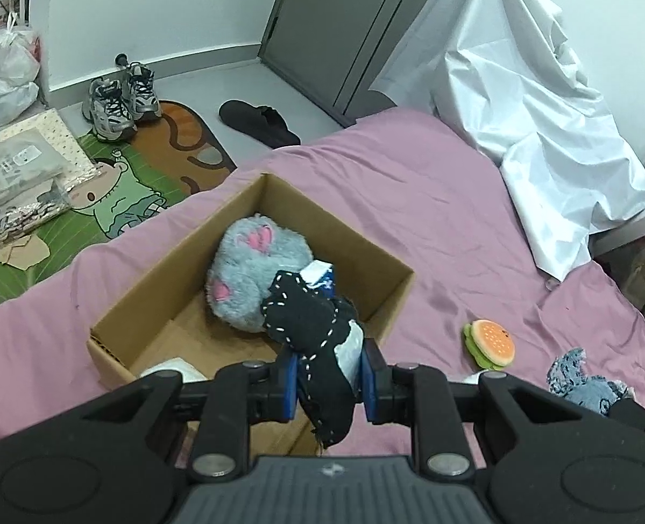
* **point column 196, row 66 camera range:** 132 cm
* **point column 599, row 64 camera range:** 77 cm
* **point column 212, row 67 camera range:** 138 cm
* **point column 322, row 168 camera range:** 48 cm
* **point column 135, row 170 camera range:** 95 cm
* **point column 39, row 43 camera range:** 83 cm
